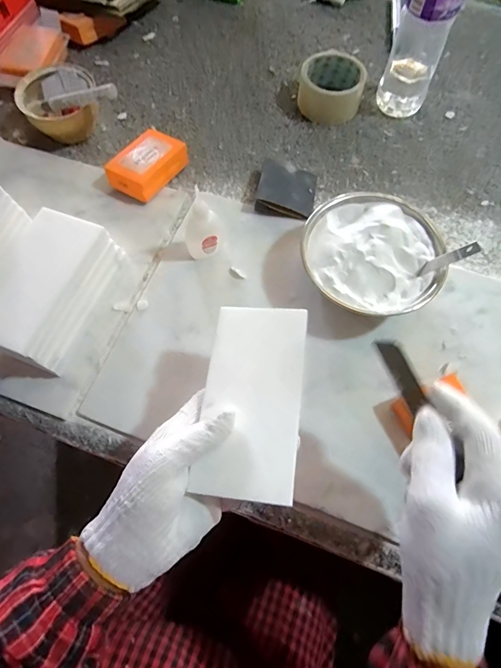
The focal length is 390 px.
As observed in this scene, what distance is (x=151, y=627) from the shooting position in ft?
1.30

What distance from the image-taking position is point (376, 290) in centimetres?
39.4

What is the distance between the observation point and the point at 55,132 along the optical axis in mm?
507

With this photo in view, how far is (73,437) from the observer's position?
38.9cm

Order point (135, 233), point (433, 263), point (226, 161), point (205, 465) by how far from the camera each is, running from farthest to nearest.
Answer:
point (226, 161) → point (135, 233) → point (433, 263) → point (205, 465)

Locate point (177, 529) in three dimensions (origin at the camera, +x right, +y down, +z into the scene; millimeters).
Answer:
(-51, 135, 269)

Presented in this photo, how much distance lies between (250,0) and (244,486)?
793mm

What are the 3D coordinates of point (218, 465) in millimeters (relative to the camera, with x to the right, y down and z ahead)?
(-23, 95, 281)

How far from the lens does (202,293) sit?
1.445ft

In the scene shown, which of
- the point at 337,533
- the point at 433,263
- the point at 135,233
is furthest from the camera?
the point at 135,233

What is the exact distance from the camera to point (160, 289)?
17.42 inches

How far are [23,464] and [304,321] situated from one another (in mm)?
1206

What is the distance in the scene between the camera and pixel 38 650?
0.23m

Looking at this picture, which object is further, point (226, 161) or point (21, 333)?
point (226, 161)

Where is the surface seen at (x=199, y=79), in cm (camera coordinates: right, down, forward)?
(-7.8, -38.8, 59.3)

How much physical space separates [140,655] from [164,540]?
7.98 inches

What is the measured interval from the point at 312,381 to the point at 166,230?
25.6 centimetres

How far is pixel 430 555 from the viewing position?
0.23 meters

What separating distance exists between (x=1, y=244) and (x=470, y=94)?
673 mm

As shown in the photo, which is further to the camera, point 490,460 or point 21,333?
point 21,333

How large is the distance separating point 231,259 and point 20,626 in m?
0.36

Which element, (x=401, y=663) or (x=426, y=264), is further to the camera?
(x=426, y=264)

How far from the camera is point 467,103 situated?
1.901 ft
